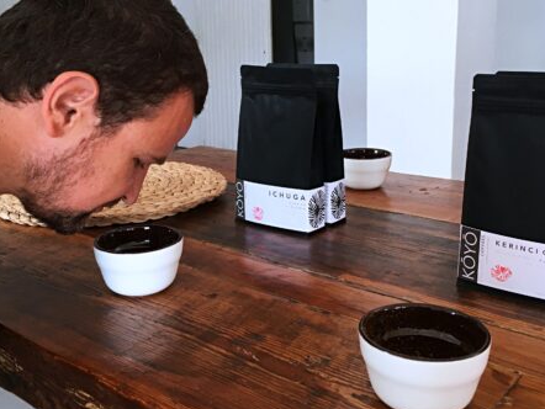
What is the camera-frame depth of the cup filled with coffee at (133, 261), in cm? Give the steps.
Edge pixels: (93, 251), (182, 251)
Physical size across the view ≈ 11.4 cm
Size in pixels = 182 - 93 = 89 px
Focal length ≈ 630 px
Distance = focal length × physical size / size in pixels = 630 × 11.4 / 89 = 80.7 cm
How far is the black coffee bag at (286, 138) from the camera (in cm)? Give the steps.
Edge pixels: (280, 65), (280, 228)
Physical size across the view ≈ 27.1 cm
Size in pixels = 228 - 65 = 163 px
Distance = focal length × physical size / size in pixels = 630 × 27.1 / 163 = 104.7 cm
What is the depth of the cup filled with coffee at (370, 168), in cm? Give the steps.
Edge pixels: (343, 163), (391, 163)
Physical size across the view ≈ 9.8 cm
Size in pixels = 391 - 343 = 48 px
Distance = focal length × physical size / size in pixels = 630 × 9.8 / 48 = 128.6 cm
